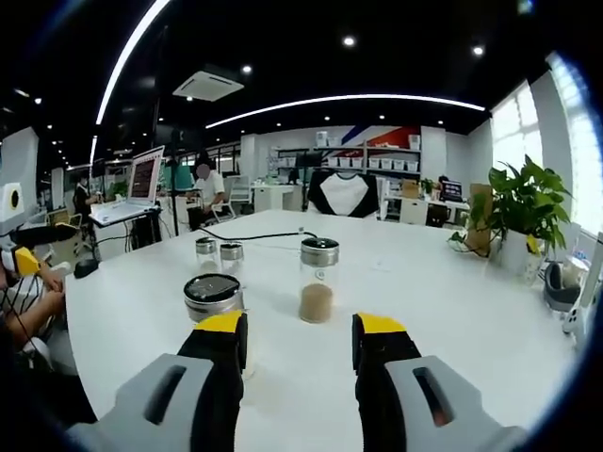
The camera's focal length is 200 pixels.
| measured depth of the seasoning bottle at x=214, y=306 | 13.2 centimetres |
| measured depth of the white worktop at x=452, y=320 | 23.4 centimetres |
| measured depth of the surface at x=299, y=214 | 113.5 centimetres |
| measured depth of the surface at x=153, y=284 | 33.1 centimetres |
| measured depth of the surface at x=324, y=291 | 26.7 centimetres |
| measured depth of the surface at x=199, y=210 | 212.5 centimetres |
